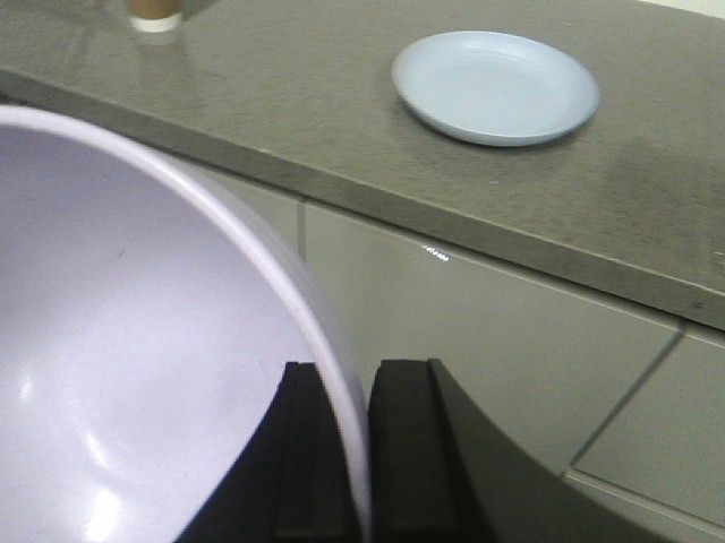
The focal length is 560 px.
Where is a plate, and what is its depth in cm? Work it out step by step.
Pixel: (496, 89)
Endpoints: (393, 76), (599, 102)
Span in pixels = √((599 − 393)² + (102 − 76)²) = 208 px
Real span ≈ 22.6 cm
Depth = focal length × real span ÷ span in pixels = 560 × 22.6 ÷ 208 = 60.8 cm
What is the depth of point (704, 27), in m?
0.82
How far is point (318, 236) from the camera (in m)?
0.65
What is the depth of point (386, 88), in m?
0.68
